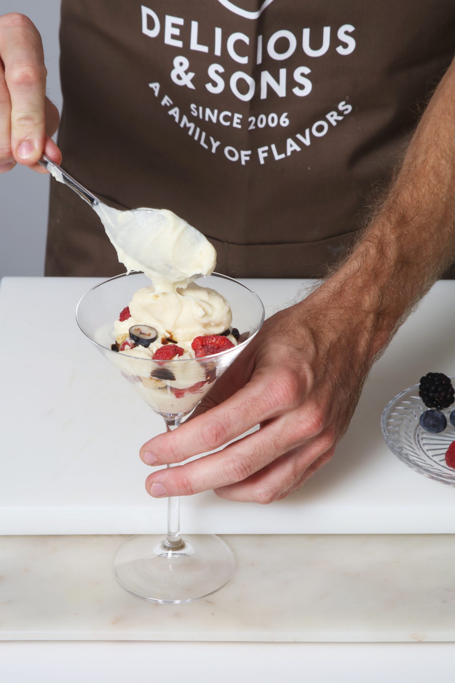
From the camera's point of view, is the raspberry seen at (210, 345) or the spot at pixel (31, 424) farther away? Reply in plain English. The spot at pixel (31, 424) is further.
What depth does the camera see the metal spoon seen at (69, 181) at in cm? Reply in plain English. Depth: 67.3 centimeters.
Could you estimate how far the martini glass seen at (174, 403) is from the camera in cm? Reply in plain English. About 64.4 centimeters.
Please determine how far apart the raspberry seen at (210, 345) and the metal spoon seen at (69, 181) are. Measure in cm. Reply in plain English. About 13.5 centimeters apart.
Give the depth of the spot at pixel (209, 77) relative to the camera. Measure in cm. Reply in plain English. The spot at pixel (209, 77) sits about 85.5 centimeters away.
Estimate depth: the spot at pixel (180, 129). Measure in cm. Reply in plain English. I'd say 89.3 centimeters.
